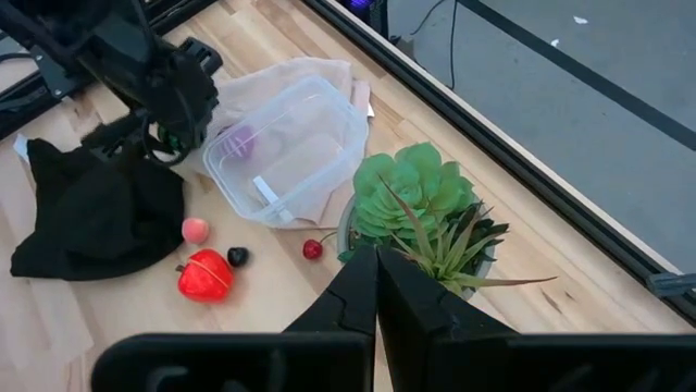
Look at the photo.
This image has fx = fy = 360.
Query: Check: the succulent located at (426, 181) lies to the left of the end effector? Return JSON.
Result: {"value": false}
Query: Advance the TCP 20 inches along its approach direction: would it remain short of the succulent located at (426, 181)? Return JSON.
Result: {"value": false}
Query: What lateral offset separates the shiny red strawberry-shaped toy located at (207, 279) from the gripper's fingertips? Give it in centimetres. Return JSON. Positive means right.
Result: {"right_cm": -16.3}
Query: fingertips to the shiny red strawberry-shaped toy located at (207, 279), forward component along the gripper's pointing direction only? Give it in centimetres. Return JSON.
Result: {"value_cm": 23.5}
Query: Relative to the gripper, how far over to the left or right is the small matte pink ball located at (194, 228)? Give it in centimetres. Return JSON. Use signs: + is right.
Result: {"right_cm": -19.8}
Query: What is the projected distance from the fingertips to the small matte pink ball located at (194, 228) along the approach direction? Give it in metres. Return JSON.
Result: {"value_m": 0.299}
